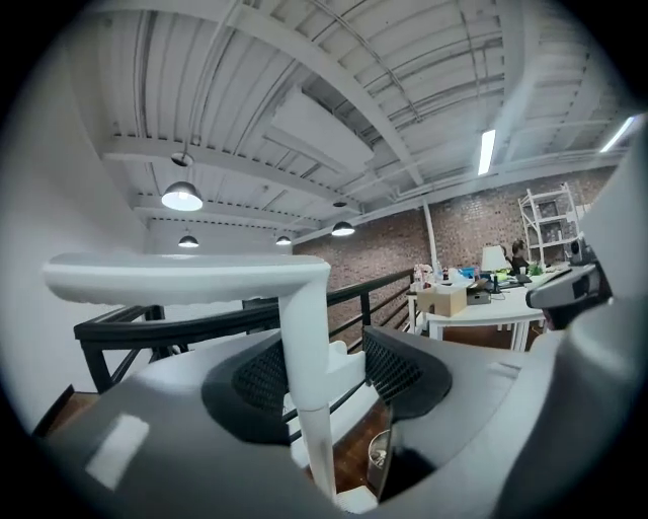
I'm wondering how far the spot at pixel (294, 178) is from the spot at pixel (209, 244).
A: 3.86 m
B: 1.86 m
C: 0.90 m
A
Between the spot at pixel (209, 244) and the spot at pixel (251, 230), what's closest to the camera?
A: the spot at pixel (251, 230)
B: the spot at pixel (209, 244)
B
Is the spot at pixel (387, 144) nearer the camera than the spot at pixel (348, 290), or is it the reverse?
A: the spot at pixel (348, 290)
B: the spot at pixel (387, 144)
A
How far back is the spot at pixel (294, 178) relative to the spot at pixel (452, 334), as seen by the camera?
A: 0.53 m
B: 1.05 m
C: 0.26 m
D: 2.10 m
B
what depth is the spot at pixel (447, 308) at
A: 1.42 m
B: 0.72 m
B
